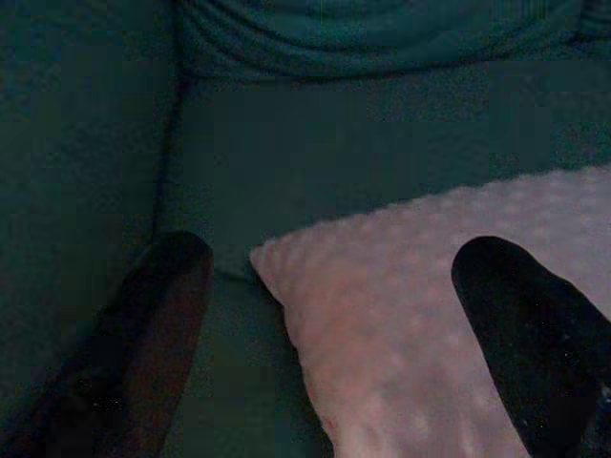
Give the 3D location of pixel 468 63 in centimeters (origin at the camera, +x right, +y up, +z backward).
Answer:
(16.6, 17.3, -41.1)

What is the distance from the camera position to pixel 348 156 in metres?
0.332

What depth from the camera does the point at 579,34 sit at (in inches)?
17.34

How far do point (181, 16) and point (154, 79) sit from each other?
11.3cm

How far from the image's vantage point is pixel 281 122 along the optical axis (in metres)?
0.357

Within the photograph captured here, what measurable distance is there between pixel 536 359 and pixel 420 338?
10.4 cm

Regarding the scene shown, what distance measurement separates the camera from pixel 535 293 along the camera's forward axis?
0.238 ft

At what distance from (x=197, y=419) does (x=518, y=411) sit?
0.193m

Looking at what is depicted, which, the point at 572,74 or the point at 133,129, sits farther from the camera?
the point at 572,74

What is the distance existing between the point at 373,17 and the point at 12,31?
0.301 metres

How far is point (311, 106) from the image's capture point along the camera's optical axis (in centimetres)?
37.0

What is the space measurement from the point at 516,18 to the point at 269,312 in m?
0.413

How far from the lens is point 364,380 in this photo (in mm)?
171

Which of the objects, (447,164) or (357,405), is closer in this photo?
(357,405)

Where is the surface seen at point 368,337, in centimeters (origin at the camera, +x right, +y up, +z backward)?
(2.6, -5.2, -18.1)

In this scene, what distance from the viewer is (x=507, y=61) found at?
410mm

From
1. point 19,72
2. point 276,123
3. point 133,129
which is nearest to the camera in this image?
point 19,72

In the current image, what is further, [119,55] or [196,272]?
[119,55]

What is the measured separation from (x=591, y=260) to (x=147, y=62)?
1.093 feet

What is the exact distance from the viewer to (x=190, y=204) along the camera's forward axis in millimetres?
308

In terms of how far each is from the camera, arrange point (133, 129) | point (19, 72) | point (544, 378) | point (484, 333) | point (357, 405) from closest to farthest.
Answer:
point (544, 378)
point (484, 333)
point (357, 405)
point (19, 72)
point (133, 129)

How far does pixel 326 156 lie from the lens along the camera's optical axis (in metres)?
0.332

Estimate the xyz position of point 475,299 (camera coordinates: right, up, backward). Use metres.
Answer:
(0.039, -0.017, -0.092)
